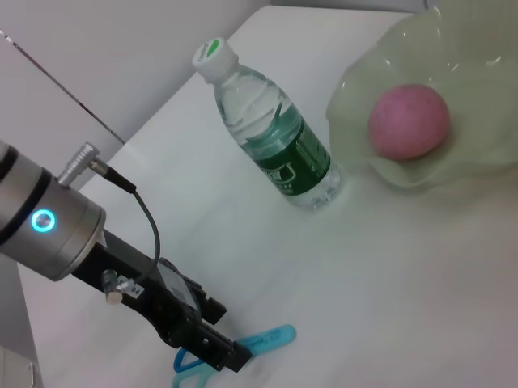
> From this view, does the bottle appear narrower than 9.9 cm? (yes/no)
yes
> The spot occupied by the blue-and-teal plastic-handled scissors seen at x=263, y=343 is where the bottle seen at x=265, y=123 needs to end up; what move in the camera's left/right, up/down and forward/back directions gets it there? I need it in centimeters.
left: 0.1; down: 17.6; back: 0.4
